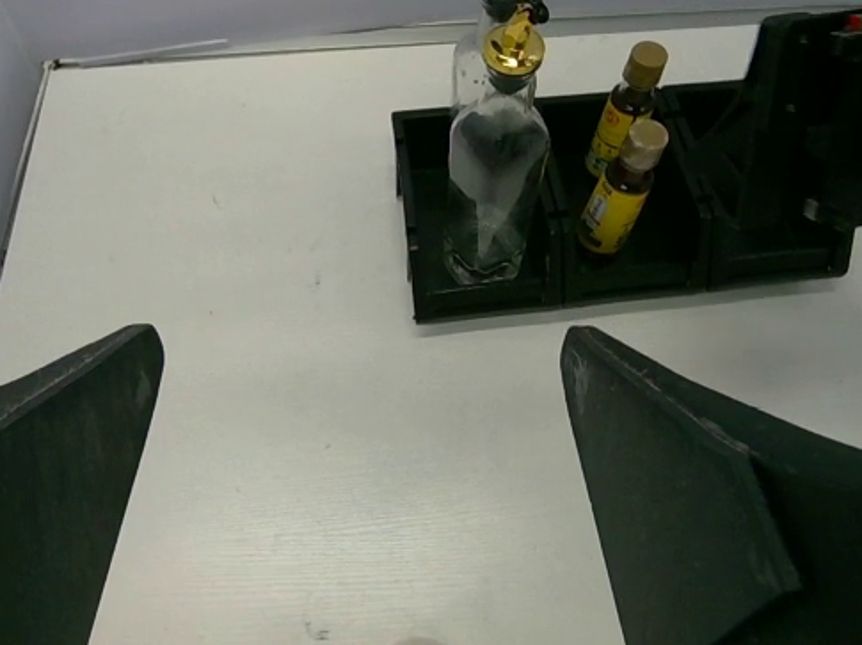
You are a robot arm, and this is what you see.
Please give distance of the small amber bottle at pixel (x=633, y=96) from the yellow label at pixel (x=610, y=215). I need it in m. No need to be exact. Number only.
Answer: 0.10
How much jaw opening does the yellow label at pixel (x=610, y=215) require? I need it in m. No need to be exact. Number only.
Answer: 0.04
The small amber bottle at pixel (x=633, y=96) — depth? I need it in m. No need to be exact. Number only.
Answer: 0.56
